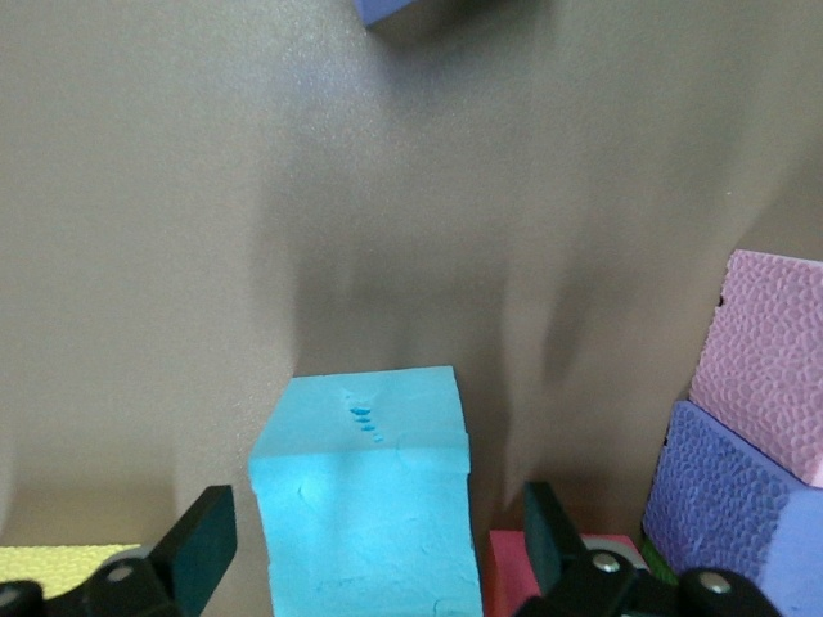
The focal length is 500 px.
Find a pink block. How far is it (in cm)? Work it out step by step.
Location: (765, 342)
Edge pixels: (756, 252), (756, 445)
Size in pixels = 445 - 252 = 193 px
True size ≈ 6.4 cm
Distance from the camera = focal length × true size / size in pixels = 500 × 6.4 / 193 = 16.6 cm
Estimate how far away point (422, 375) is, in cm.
18.1
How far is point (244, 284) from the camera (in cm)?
17.9
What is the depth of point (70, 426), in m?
0.19
